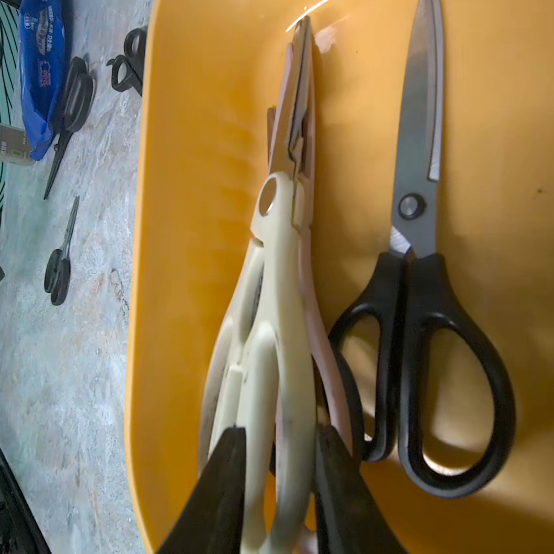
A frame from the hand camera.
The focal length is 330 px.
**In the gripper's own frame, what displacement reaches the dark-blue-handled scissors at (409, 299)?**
right 4.6 cm, up 2.5 cm, forward 3.2 cm

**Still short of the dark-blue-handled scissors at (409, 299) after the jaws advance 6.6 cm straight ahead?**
no

